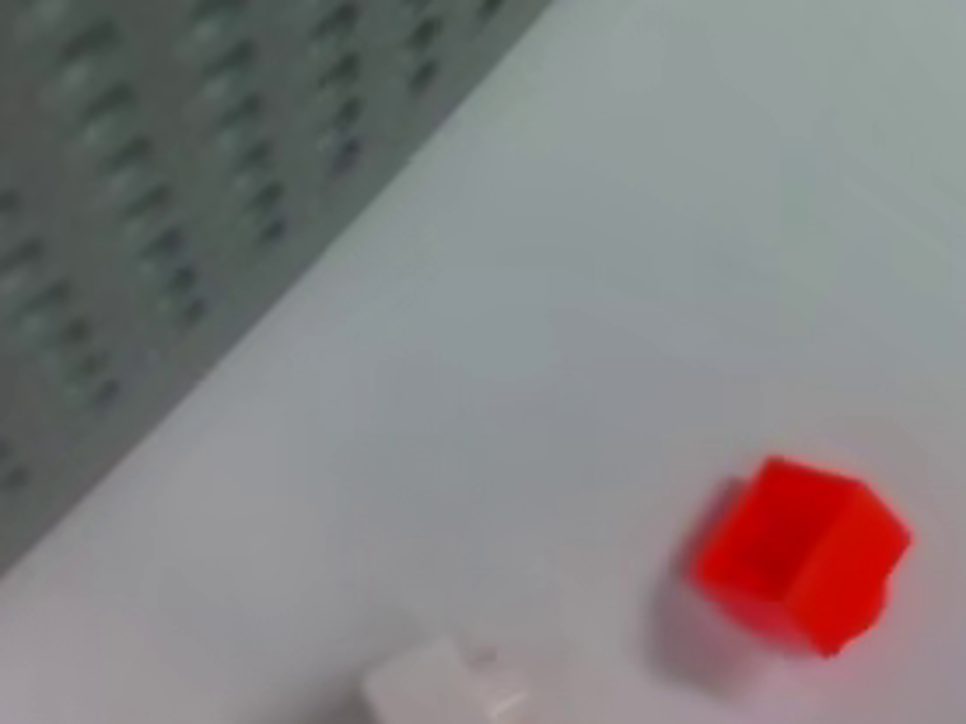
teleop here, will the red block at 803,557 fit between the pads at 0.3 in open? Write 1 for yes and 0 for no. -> 0
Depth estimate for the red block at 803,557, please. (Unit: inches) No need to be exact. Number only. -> 8
